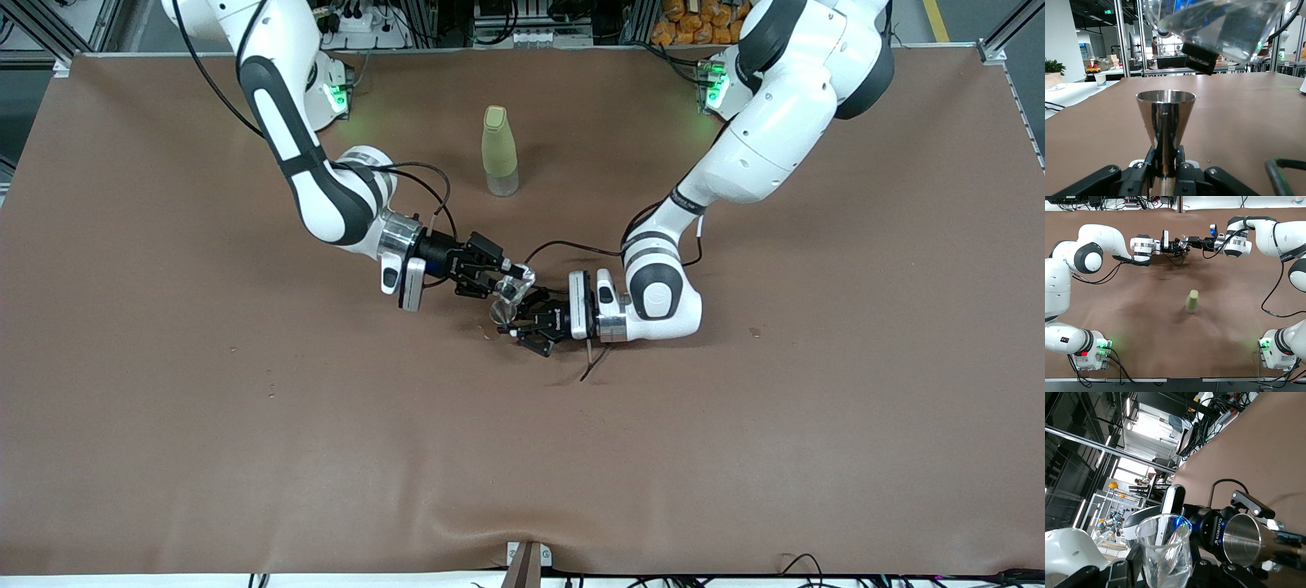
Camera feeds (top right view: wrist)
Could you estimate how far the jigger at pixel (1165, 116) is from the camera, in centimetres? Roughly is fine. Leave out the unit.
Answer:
10
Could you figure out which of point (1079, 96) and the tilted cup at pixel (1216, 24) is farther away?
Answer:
point (1079, 96)
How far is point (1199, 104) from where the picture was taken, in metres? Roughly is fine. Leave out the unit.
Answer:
0.58
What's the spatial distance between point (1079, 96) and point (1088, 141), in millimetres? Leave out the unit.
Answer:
545
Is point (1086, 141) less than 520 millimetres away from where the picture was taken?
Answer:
Yes.
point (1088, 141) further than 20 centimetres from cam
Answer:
Yes.
